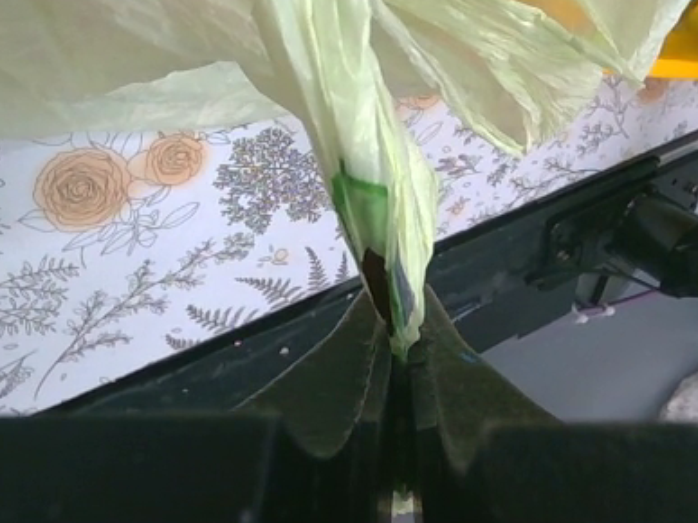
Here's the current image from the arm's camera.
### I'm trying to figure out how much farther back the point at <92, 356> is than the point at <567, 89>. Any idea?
13.6 centimeters.

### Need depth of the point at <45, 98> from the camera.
27.0 centimeters.

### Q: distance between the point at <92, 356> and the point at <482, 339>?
30.2 centimeters.

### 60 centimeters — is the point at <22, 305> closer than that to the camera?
Yep.

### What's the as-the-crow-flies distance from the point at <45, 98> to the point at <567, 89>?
19.1 centimeters.

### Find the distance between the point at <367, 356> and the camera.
10.1 centimeters.

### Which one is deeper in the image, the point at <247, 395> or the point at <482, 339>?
The point at <482, 339>.

